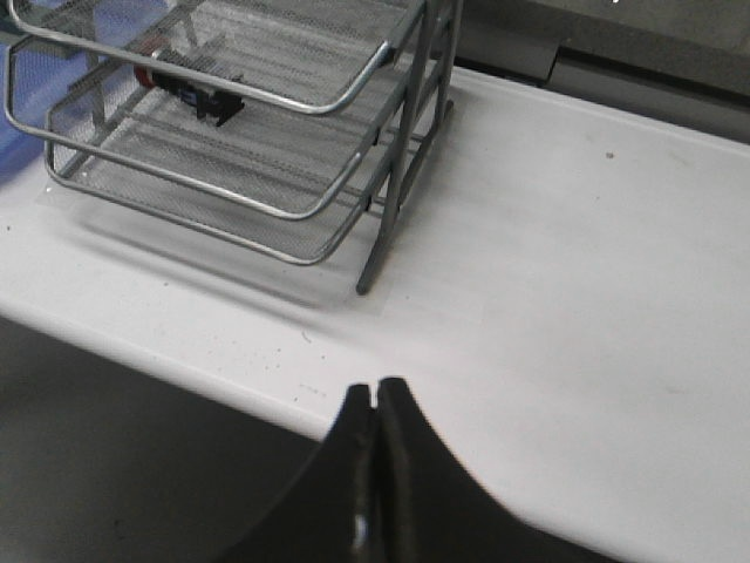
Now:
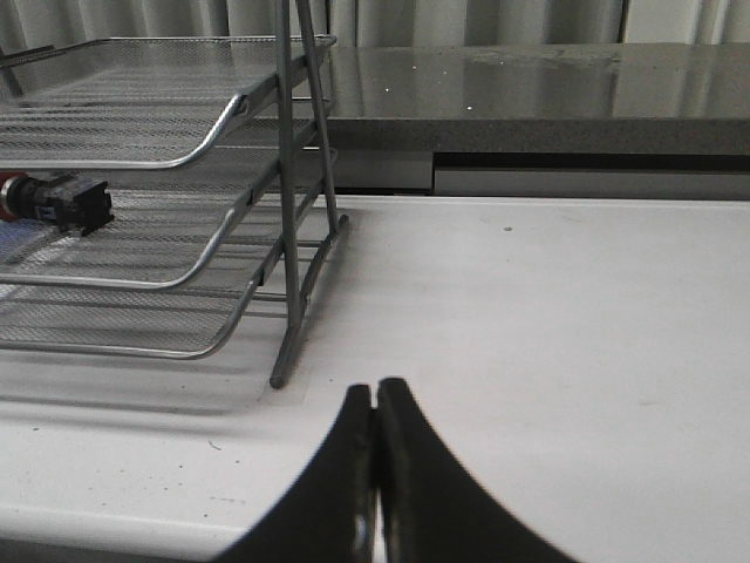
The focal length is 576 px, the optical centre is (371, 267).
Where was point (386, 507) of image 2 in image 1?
on the gripper
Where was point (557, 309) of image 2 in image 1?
[627, 268]
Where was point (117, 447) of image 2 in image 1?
[230, 318]
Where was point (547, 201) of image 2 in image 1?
[661, 126]
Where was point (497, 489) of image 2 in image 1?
[523, 436]
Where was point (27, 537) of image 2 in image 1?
[161, 378]
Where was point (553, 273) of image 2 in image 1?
[637, 225]
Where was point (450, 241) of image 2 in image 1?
[548, 157]
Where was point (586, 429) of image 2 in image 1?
[612, 401]
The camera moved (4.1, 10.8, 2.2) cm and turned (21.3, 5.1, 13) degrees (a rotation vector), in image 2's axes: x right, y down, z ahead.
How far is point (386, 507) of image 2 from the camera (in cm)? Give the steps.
In image 1: it moves with the camera, so can't triangulate
Depth ≈ 9.6 cm
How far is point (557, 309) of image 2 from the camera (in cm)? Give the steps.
In image 1: (627, 268)
Lens distortion: small
With the camera's turn undone = (627, 268) rotated by (-21.3, -5.1, -13) degrees = (598, 431)
Shift in y = 431 - 309 = 122 px
Pixels from centre = 431 - 267 = 164 px
Depth = (focal length · move down - pixels from centre · move ahead) / shift = (576 · 10.8 - 164 · 2.2) / 122 = (6220.8 - 360.8) / 122 = 5860 / 122 = 48.0 cm
